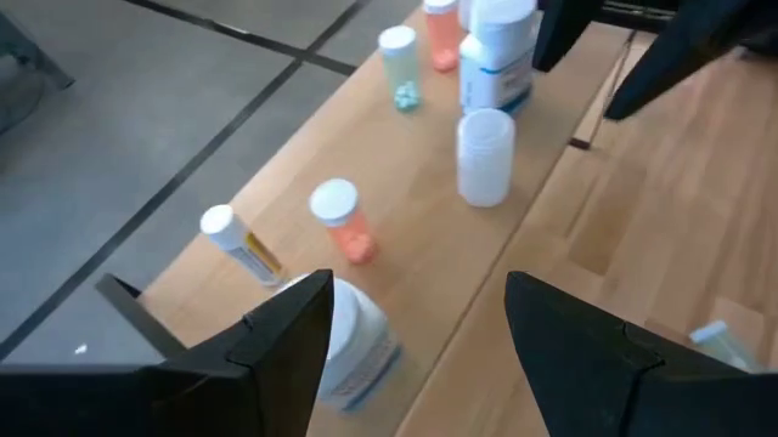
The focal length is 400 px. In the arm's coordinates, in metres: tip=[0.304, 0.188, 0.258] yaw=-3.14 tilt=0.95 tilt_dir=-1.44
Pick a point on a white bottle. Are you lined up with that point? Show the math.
White bottle: at (354, 340)
Going straight down, the gripper lands at: (461, 419)
Gap right in the picture ≈ -0.035 m
Gap up in the picture ≈ 0.002 m
Picture right, in the arm's axes = (cos(yaw), sin(yaw)) = (cos(-3.14), sin(-3.14)) = (-1.000, -0.002)
Picture up, in the arm's axes = (-sin(yaw), cos(yaw)) = (0.002, -1.000)
Move = gap right · picture right + gap up · picture up = -0.035 · (-1.000, -0.002) + 0.002 · (0.002, -1.000) = (0.035, -0.002) m
Goal = tip + move = (0.304, 0.188) + (0.035, -0.002) = (0.339, 0.186) m
Distance to move = √(0.035² + (-0.002)²) = 0.035 m
Lined up (within 0.02 m)? 0.035 ≥ 0.02, so no
